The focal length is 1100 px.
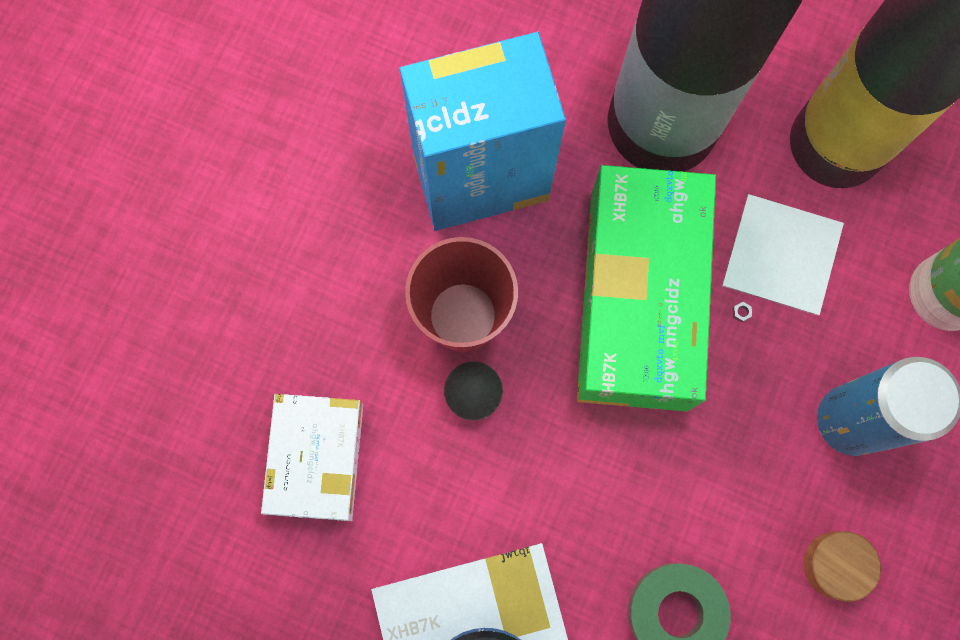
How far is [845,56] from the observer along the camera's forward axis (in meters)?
0.737

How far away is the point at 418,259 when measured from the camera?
2.468 ft

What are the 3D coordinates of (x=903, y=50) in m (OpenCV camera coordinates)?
(0.254, -0.162, 0.660)

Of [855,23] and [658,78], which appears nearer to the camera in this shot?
[658,78]

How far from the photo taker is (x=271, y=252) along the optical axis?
0.841m

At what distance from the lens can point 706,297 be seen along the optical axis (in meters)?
0.766

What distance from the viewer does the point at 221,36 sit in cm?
87.5

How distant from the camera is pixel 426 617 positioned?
778mm

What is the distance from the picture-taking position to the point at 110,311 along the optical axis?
2.727ft

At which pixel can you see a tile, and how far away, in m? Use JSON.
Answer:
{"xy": [783, 254], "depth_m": 0.839}

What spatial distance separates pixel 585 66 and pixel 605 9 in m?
0.052

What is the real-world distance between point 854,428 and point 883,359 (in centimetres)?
10.7

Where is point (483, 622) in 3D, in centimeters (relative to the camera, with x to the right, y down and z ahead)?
(0.2, 21.4, 77.7)

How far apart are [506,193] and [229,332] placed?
233 mm

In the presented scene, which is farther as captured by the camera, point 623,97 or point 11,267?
point 11,267

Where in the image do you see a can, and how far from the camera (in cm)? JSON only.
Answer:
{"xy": [890, 408], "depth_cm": 68.5}

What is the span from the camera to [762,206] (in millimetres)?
846

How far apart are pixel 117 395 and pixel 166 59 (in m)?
0.268

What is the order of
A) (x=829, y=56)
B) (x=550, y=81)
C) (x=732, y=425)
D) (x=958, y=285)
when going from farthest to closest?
(x=829, y=56)
(x=732, y=425)
(x=958, y=285)
(x=550, y=81)
